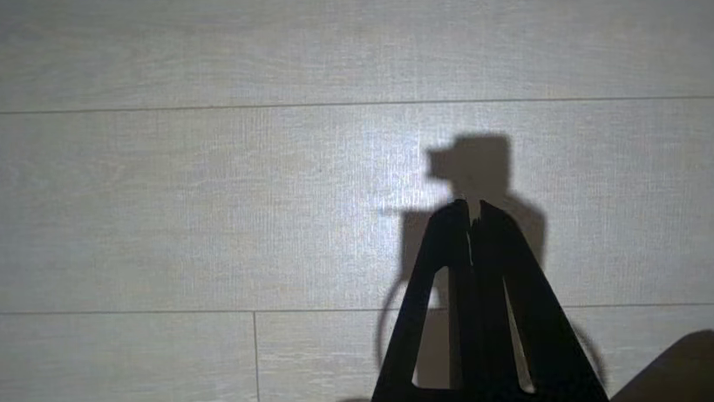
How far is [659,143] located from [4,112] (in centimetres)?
63.6

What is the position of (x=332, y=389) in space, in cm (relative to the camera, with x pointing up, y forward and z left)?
(-18.8, 55.4, 2.3)

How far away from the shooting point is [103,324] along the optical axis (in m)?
0.587

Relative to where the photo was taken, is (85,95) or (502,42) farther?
(85,95)

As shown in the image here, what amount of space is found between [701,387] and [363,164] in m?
0.398

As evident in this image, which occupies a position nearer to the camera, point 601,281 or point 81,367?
point 601,281

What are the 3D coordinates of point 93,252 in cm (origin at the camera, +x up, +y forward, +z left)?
(-5.3, 58.7, 25.9)

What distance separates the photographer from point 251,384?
1.856 feet

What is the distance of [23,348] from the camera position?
1.970ft

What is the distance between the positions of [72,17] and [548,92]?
461mm

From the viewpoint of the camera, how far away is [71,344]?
59.3 centimetres

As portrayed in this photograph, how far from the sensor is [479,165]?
1.752ft

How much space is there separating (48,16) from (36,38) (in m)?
0.025

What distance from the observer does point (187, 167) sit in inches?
22.53

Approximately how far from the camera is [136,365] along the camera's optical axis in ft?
1.912

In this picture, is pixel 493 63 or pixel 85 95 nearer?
pixel 493 63

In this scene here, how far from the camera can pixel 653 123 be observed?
1.676 ft

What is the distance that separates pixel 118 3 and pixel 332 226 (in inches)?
11.61

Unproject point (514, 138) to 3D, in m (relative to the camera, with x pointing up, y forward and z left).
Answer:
(0.059, 0.529, -0.151)

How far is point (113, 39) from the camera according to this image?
0.581 meters

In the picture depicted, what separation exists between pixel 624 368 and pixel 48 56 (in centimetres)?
63.9
